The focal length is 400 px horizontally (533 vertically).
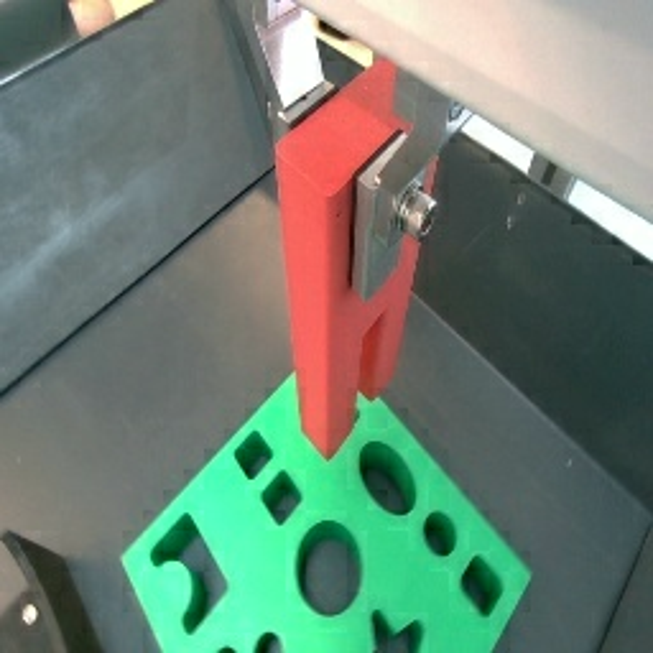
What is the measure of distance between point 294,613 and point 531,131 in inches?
11.94

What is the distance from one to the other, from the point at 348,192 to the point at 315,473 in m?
0.265

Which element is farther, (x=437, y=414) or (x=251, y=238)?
(x=251, y=238)

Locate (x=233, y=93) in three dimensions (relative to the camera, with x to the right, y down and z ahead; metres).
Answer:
(-0.119, -0.242, 0.547)

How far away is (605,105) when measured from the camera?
6.0 centimetres

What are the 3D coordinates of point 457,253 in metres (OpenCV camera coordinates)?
(0.148, -0.058, 0.425)

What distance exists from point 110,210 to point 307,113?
0.438 meters

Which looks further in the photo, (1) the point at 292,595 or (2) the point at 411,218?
(1) the point at 292,595

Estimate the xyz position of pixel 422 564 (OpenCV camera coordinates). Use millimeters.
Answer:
(81, 141, 311)

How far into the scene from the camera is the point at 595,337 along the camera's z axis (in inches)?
13.66

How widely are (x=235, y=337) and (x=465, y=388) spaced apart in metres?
0.262

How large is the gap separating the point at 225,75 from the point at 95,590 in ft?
1.565

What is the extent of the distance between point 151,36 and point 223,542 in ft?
1.443

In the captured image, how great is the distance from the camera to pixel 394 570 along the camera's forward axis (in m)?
0.310

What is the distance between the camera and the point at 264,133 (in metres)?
0.579

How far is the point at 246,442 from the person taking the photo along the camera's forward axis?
14.37 inches

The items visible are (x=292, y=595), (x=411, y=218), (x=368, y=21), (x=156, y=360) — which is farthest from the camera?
(x=156, y=360)

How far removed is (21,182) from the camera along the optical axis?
0.421 m

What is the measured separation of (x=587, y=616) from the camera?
0.335 m

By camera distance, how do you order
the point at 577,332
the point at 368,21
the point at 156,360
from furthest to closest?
the point at 156,360
the point at 577,332
the point at 368,21

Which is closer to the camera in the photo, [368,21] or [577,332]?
[368,21]

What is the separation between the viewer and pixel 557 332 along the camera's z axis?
14.64 inches

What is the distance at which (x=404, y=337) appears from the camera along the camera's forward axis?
0.459m
